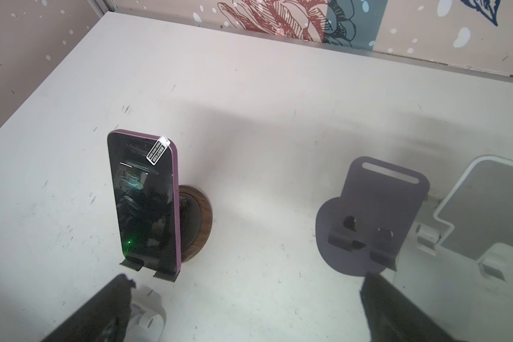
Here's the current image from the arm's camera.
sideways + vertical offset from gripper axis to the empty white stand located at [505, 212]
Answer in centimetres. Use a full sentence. The sideways and vertical offset from the gripper's axis to the empty white stand located at [505, 212] is 19.5 cm to the right and 3.2 cm down.
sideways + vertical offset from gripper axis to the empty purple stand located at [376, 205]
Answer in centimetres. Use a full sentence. To center the empty purple stand located at [376, 205] on the tool axis, the gripper moves 11.0 cm to the right and 4.3 cm down.
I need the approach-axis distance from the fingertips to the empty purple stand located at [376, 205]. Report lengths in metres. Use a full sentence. Along where the gripper points, the separation between its tips and the empty purple stand located at [376, 205] is 0.102 m.
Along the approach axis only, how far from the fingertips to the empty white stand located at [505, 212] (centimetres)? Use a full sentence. Ignoring sideways offset, the empty white stand located at [505, 212] is ahead of the fingertips along the gripper's pointing direction by 8.1 cm.
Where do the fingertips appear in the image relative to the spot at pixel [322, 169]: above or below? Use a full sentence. In the image, the fingertips are below the spot at pixel [322, 169].
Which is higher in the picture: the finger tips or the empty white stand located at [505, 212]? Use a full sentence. In the picture, the empty white stand located at [505, 212] appears higher than the finger tips.
